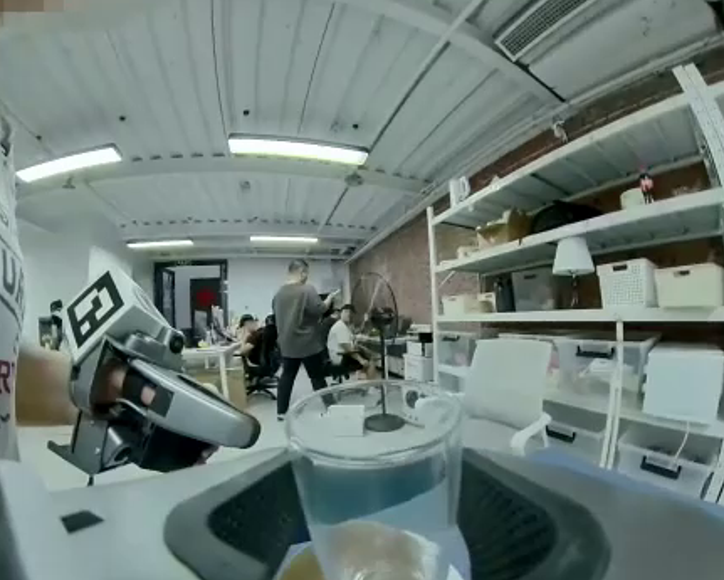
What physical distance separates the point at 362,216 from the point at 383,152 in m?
1.754

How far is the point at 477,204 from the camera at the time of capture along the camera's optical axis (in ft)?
5.420

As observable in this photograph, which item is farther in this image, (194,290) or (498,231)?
(194,290)

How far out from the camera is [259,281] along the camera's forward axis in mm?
5125

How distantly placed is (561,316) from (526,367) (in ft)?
1.069

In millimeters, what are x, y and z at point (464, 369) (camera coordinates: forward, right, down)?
(1673, 737, 563)

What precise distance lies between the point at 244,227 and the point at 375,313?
3240 mm

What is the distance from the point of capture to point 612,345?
27.74 inches

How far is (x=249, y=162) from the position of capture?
8.239 feet

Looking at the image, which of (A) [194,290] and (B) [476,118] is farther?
(A) [194,290]

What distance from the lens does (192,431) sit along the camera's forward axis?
0.143 m

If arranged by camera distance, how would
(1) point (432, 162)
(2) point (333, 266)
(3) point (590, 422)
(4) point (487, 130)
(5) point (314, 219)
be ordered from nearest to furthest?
1. (3) point (590, 422)
2. (4) point (487, 130)
3. (1) point (432, 162)
4. (5) point (314, 219)
5. (2) point (333, 266)

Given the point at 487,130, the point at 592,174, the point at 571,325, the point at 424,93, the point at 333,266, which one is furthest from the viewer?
the point at 333,266

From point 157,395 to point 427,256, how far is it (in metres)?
3.197

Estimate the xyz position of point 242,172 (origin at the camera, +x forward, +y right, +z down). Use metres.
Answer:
(2.501, -1.265, -1.258)

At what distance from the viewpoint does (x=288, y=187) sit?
3.245 m

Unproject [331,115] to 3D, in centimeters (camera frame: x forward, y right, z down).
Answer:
(203.8, -28.3, -153.9)

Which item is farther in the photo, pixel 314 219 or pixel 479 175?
pixel 314 219

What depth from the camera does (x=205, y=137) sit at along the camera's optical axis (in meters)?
2.086

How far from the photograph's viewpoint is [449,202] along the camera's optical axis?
9.042 feet

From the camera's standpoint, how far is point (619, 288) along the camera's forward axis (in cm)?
81.1

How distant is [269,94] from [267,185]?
1498 mm

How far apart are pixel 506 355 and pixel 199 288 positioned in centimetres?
559.8
